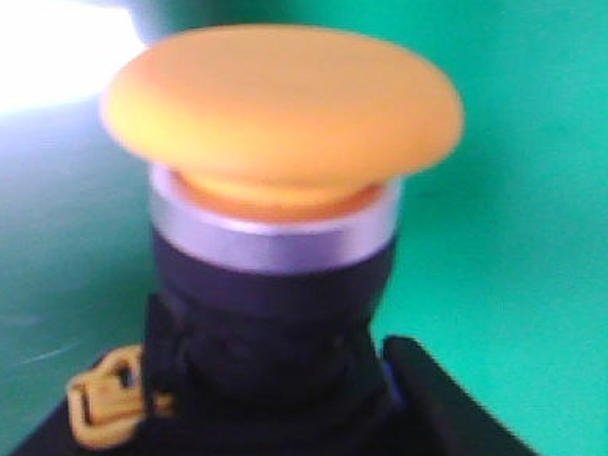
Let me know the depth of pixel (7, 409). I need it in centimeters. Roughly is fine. 20 centimeters
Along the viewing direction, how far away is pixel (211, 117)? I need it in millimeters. 83 millimeters
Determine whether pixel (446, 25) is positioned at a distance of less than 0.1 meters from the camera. no
